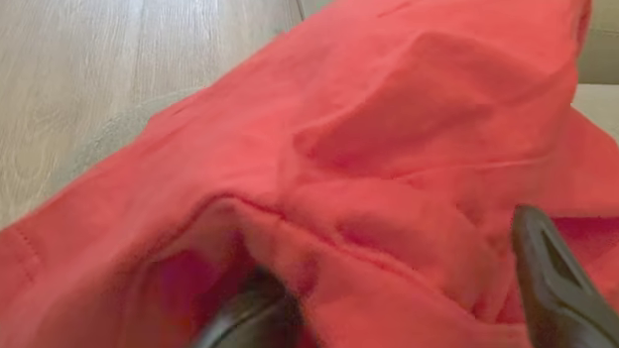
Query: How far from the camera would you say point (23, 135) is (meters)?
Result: around 0.738m
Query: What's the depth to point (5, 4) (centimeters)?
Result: around 92.4cm
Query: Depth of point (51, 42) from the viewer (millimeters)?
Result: around 873mm
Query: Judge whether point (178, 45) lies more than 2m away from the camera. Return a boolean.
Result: false
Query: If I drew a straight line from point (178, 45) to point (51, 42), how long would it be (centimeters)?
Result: around 18.9cm
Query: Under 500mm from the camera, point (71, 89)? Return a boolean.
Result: false
